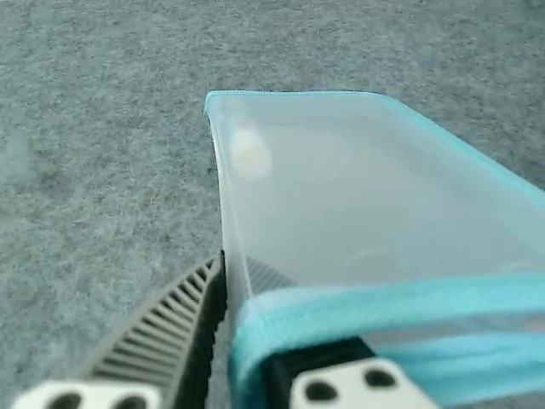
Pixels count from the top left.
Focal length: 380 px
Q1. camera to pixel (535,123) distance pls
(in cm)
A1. Close to 28.4 centimeters.

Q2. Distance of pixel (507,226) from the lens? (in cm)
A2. That's 20.8 centimeters.

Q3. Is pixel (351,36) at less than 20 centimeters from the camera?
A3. no

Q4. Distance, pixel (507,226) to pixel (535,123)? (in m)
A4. Approximately 0.125 meters.

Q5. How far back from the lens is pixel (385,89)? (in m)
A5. Pixel (385,89) sits about 0.298 meters away.

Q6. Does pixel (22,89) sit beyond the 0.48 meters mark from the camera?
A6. no

